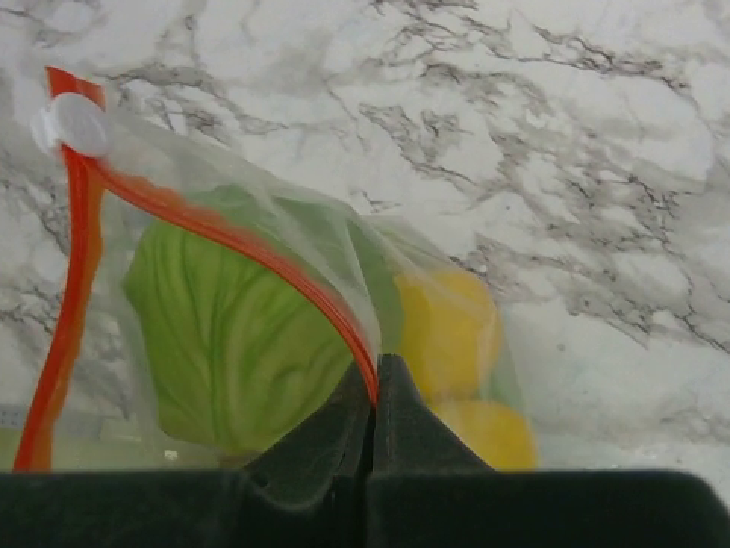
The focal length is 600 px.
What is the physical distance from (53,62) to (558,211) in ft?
1.250

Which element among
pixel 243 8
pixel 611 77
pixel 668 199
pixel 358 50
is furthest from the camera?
pixel 243 8

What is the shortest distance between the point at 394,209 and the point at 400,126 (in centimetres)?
5.6

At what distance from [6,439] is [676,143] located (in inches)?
18.00

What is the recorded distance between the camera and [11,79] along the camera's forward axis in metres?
0.463

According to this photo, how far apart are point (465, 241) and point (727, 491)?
198mm

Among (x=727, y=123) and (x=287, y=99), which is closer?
(x=727, y=123)

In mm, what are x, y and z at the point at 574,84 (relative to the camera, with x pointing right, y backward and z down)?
(131, -364, -118)

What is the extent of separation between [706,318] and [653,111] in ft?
0.421

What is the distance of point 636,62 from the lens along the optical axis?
1.173ft

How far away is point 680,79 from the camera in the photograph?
1.145 feet

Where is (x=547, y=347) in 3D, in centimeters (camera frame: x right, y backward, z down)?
(10.5, -33.5, 4.2)

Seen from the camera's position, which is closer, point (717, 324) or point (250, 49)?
point (717, 324)

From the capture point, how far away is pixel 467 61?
383 mm

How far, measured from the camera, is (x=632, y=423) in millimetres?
316

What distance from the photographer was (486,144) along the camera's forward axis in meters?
0.368

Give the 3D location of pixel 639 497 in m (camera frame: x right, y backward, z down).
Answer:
(0.015, -0.031, 0.012)

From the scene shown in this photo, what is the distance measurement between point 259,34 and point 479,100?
0.535 feet

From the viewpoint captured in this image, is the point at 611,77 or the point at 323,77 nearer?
the point at 611,77

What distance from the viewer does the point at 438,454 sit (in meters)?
0.083

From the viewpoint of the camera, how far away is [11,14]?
476mm

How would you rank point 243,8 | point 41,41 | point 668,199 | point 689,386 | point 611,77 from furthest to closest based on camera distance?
point 41,41
point 243,8
point 611,77
point 668,199
point 689,386

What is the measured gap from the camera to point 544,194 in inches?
13.93
